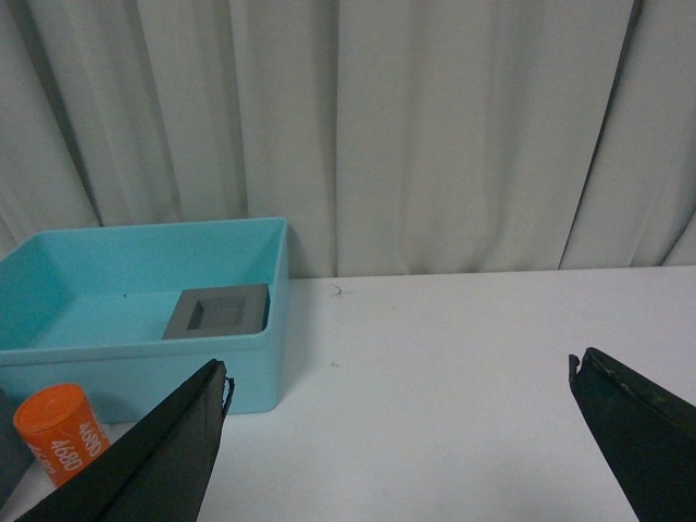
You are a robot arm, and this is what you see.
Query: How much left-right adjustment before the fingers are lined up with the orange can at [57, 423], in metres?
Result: Around 0.219 m left.
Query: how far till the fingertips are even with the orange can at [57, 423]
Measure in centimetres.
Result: Roughly 13.5 cm ahead of the tips.
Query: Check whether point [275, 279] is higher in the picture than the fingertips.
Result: Yes.
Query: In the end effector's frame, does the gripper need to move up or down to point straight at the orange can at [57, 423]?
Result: It's down in the gripper's frame.
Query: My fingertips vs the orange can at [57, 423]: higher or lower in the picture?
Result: In the picture, the fingertips appear higher than the orange can at [57, 423].
